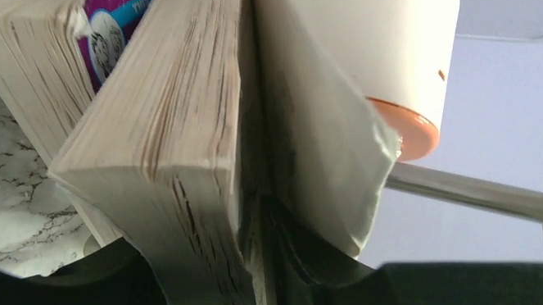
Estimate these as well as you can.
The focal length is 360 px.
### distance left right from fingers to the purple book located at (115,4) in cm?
left by 3.2 centimetres

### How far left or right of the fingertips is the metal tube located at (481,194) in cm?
right by 20.4 centimetres

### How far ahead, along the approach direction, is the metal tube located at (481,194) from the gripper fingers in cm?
7.6 centimetres

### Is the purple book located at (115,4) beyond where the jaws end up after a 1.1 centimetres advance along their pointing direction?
yes

